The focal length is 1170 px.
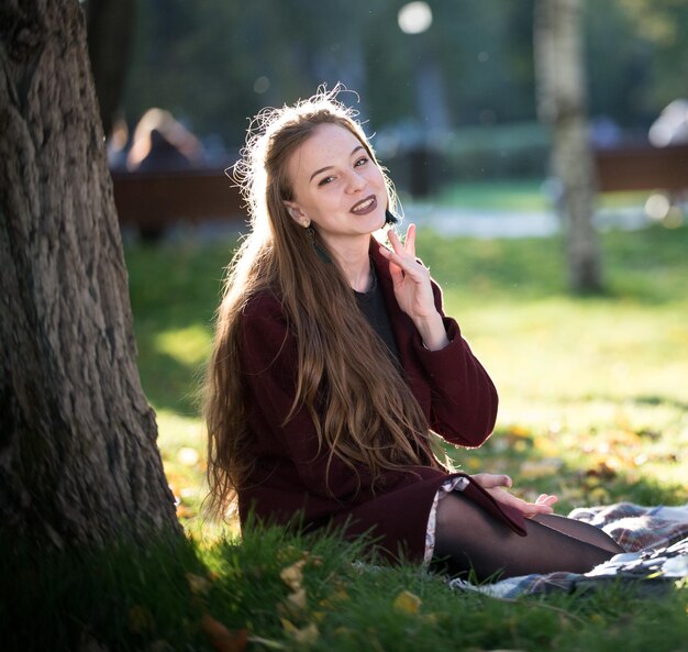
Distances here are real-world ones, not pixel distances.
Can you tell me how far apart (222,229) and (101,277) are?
15.4 m

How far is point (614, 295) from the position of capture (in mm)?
14055

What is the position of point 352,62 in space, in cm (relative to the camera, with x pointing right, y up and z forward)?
(36, 1145, 5056)

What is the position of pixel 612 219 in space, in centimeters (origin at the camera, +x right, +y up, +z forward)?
(483, 191, 2092)

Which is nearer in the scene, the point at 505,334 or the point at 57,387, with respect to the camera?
the point at 57,387

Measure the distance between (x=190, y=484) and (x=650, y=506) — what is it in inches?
87.5

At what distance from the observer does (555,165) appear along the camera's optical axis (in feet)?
48.8

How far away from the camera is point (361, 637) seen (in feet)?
9.30

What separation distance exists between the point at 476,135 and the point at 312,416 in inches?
1698

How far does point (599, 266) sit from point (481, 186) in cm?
2602

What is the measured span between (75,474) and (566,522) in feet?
5.66

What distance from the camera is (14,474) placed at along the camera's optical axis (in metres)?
3.34

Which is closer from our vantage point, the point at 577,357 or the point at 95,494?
the point at 95,494

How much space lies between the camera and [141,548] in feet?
11.0

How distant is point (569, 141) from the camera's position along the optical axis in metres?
14.3

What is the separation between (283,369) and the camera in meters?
3.79

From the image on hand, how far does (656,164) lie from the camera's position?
19.8 metres

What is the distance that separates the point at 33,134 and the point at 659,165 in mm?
17635

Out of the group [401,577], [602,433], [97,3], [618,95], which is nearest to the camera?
[401,577]

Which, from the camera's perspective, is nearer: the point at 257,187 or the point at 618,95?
the point at 257,187

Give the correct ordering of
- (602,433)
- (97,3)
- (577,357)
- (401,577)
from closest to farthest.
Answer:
(401,577)
(602,433)
(577,357)
(97,3)

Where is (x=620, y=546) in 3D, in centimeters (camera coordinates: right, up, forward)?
(97, -78, 410)

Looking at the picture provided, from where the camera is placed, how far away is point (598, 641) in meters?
2.75
